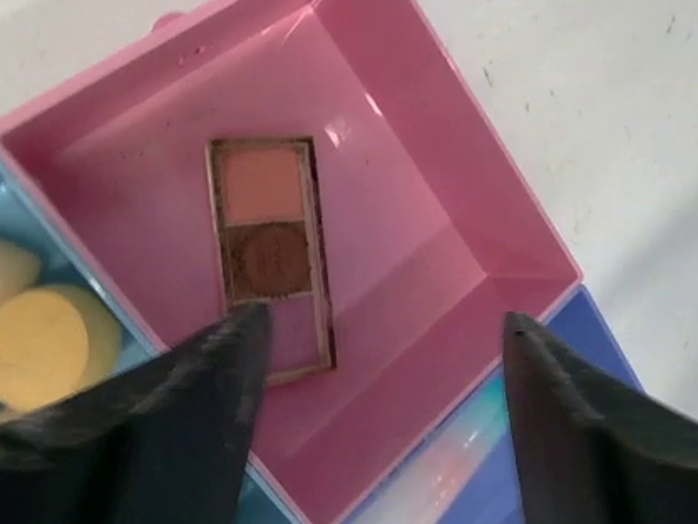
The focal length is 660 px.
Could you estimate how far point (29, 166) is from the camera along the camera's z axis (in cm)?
25.0

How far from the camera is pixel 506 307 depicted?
0.288 metres

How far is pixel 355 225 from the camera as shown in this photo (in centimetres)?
30.7

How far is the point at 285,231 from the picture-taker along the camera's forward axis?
0.959 ft

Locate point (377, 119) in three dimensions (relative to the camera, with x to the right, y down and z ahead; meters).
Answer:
(0.014, -0.068, 0.312)

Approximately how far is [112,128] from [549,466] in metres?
0.228

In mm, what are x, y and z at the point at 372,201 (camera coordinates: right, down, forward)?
(12, -28, 310)

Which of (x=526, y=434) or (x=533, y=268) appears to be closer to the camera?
(x=526, y=434)

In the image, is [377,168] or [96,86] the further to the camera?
[377,168]

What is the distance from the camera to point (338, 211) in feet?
0.998

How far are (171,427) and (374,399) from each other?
0.677 ft

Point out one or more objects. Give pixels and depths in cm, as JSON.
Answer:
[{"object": "pink palette", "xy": [272, 255], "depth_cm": 29.0}]

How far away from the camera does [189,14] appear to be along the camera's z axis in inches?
8.24

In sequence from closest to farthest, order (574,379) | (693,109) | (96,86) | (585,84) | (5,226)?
1. (574,379)
2. (96,86)
3. (5,226)
4. (585,84)
5. (693,109)

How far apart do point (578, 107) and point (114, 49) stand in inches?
9.55

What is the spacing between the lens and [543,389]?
100 millimetres

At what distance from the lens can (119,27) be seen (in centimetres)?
27.3

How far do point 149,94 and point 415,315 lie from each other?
0.153 metres
